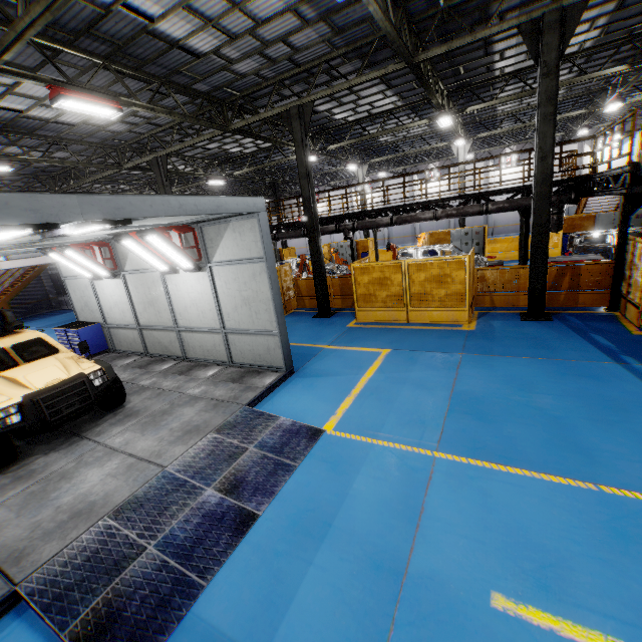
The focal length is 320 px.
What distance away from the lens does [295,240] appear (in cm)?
4872

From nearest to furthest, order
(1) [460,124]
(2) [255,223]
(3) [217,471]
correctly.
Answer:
(3) [217,471], (2) [255,223], (1) [460,124]

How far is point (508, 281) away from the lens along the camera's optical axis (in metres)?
11.4

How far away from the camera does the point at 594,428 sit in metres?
5.18

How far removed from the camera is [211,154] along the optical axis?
21.1 metres

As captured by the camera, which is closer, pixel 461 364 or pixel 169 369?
pixel 461 364

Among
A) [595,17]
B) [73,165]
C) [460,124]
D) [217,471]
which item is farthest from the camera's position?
[460,124]

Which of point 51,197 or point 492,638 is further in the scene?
point 51,197

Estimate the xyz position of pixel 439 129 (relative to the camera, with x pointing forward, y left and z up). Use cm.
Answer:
(2277, -843, 1355)

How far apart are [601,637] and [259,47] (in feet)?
45.6

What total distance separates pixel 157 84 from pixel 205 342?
8901 mm

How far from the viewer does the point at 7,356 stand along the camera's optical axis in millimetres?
6680

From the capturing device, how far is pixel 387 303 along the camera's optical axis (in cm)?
1166

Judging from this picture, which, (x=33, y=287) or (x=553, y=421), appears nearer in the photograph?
(x=553, y=421)

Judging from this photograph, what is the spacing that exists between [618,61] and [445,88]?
7.93 m

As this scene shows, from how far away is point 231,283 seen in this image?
27.7ft

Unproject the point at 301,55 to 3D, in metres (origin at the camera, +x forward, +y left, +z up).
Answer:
(10.66, 0.65, 8.81)

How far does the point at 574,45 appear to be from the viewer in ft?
41.4

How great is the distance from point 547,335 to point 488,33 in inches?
331

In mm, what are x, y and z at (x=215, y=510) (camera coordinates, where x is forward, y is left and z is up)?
(4570, 1507, -2692)

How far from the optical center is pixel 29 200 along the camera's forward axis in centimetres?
378

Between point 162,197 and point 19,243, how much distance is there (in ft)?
13.1

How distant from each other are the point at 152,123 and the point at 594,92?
2503cm
